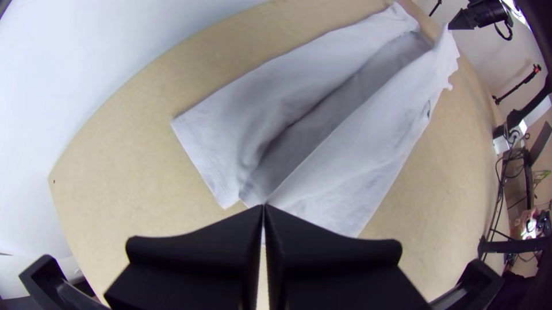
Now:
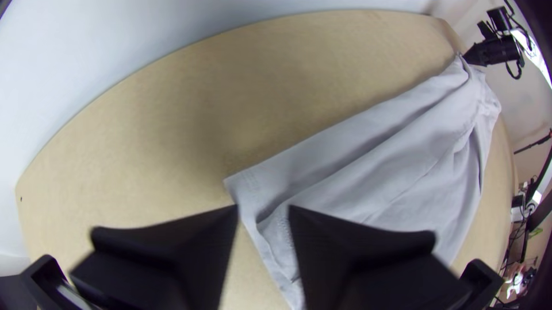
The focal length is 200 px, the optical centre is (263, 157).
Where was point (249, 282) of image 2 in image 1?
[189, 177]
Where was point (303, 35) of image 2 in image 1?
[218, 38]
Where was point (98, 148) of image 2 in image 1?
[111, 127]
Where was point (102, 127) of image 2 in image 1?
[112, 116]
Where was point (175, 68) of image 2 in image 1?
[147, 77]
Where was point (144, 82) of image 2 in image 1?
[132, 88]
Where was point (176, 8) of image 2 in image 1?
[141, 45]
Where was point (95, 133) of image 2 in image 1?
[108, 120]
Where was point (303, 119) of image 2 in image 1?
[214, 85]
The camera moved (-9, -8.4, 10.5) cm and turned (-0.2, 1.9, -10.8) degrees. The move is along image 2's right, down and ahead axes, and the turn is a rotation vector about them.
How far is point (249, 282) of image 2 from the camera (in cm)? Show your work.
Match in image 1: (189, 177)
Lens distortion: too large to triangulate
Depth ≈ 12.1 cm
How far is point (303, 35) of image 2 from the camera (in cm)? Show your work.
Match in image 1: (218, 38)
Lens distortion: too large to triangulate
Depth ≈ 18.1 cm
